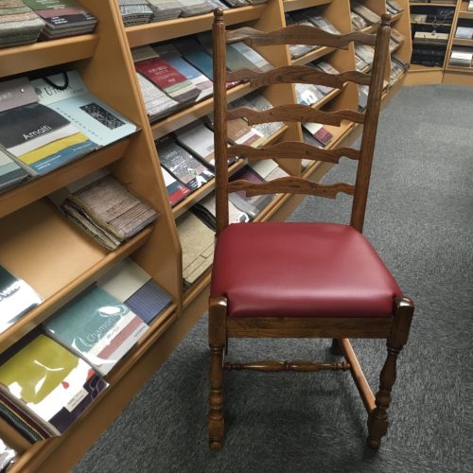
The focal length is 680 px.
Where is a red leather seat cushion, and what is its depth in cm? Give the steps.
Position in the image: (301, 271)
Opposite edges: (214, 262), (395, 283)
Size in the image = √((395 − 214)² + (283 − 262)²) = 182 px
Real size ≈ 47.1 cm
Depth = focal length × real size ÷ size in the image = 680 × 47.1 ÷ 182 = 176.0 cm
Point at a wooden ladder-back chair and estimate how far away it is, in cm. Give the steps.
Position in the image: (303, 252)
Opposite edges: (288, 28), (371, 445)
Size in the image = √((371 − 288)² + (445 − 28)²) = 425 px
Real size ≈ 111.1 cm
Depth = focal length × real size ÷ size in the image = 680 × 111.1 ÷ 425 = 177.8 cm
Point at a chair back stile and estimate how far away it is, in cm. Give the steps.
Position in the image: (219, 120)
Opposite edges: (218, 8), (221, 230)
Size in the image = √((221 − 218)² + (230 − 8)²) = 222 px
Real size ≈ 62.8 cm
Depth = focal length × real size ÷ size in the image = 680 × 62.8 ÷ 222 = 192.4 cm
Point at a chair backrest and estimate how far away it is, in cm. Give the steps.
Position in the image: (296, 113)
Opposite edges: (218, 232), (321, 29)
Size in the image = √((321 − 218)² + (232 − 29)²) = 228 px
Real size ≈ 65.0 cm
Depth = focal length × real size ÷ size in the image = 680 × 65.0 ÷ 228 = 193.9 cm
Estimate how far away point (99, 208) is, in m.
1.930
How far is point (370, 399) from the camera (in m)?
1.964
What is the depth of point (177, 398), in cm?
207.3
